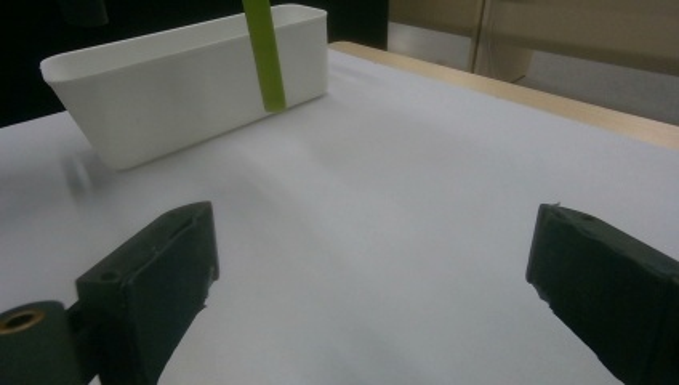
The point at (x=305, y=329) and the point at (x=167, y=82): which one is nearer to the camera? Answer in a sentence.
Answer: The point at (x=305, y=329) is nearer the lens.
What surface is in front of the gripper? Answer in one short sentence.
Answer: It is a flat, plain white tabletop with a light wood-coloured edge.
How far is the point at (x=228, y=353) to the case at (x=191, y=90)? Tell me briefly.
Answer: Close to 9.8 inches.
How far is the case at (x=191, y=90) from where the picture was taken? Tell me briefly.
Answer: Looks like 13.2 inches.
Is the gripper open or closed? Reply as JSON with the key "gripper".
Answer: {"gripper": "open"}
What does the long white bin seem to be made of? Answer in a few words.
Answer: Smooth white plastic
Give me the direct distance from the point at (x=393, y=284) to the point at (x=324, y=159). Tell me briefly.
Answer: About 6.0 inches.
